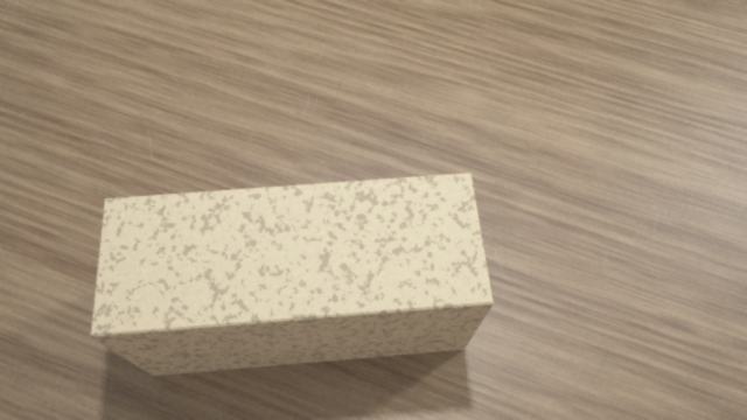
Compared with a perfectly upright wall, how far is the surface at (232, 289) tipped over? About 90°
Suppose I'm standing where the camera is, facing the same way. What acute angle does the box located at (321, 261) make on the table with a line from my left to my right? About 5°
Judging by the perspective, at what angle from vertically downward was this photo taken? About 25°
